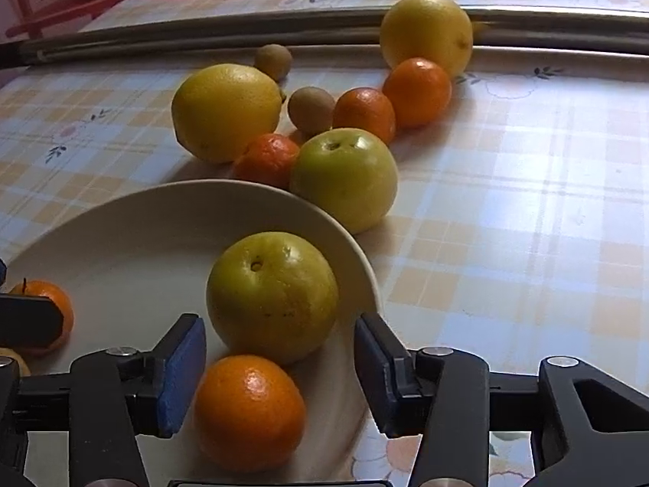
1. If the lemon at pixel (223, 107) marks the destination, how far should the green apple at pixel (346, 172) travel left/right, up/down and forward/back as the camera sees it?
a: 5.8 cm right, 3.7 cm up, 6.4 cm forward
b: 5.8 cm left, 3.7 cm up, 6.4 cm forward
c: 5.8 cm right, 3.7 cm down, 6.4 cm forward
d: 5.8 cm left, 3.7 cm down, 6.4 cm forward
b
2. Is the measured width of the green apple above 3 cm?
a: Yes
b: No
a
